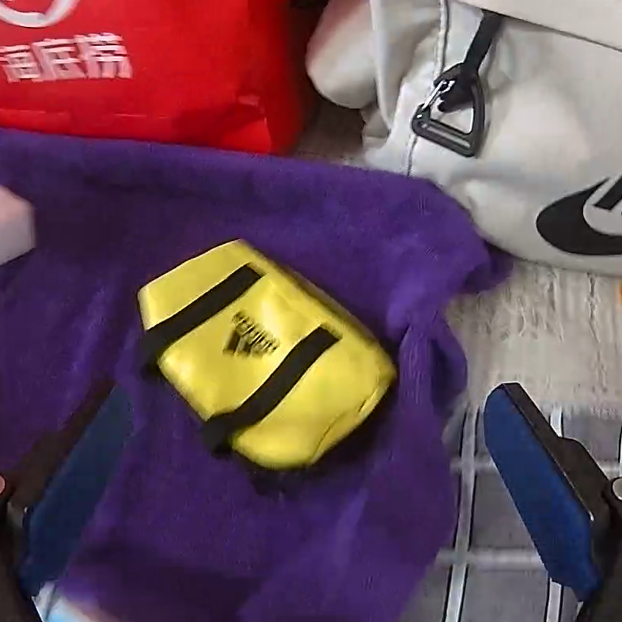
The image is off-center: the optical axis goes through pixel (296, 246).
Operator: Could you estimate the x, y, z coordinates of the small yellow pouch relative to the camera? I'd like them in centimetres, and the axes are x right, y down, z forward.
Robot: (-1.6, 3.9, 19.0)
